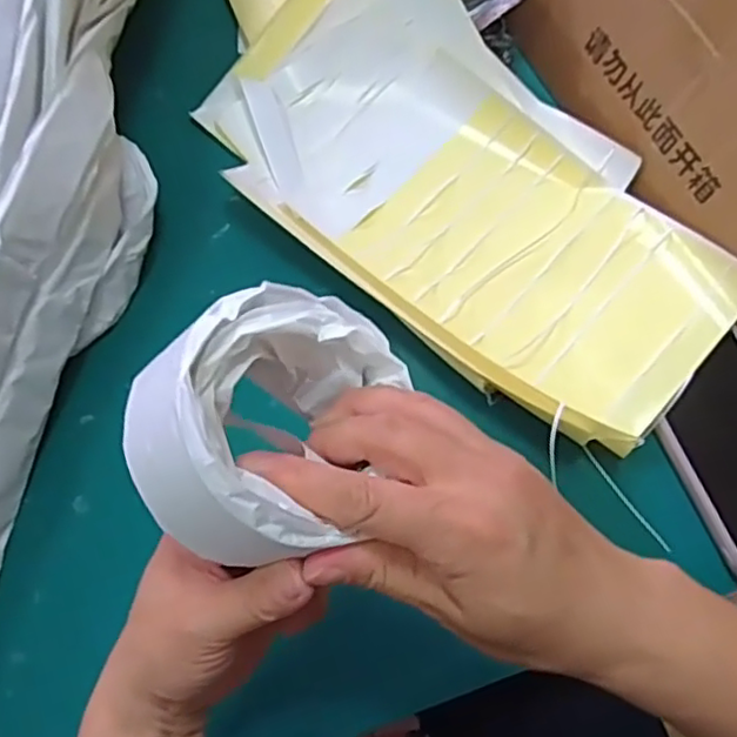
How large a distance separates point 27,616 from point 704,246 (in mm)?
477

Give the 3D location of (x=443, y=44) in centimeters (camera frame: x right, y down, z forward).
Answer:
(5.1, -22.5, 53.7)

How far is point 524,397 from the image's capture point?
43.3 centimetres

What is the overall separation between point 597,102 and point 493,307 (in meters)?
0.18

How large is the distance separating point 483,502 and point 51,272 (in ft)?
0.98

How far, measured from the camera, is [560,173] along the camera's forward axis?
0.53 meters

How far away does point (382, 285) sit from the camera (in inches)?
18.13

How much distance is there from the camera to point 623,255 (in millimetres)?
501

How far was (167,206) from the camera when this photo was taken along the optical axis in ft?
1.65

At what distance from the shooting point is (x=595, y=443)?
17.66 inches

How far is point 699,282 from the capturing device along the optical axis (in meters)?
0.48

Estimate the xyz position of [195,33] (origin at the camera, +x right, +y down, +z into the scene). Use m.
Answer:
(-0.133, -0.251, 0.570)

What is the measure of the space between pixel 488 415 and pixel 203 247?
0.22 metres

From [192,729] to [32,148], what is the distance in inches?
12.23

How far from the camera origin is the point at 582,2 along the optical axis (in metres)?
0.54

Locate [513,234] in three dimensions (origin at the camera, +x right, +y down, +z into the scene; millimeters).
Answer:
(98, -89, 513)

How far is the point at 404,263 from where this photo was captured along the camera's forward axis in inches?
19.21
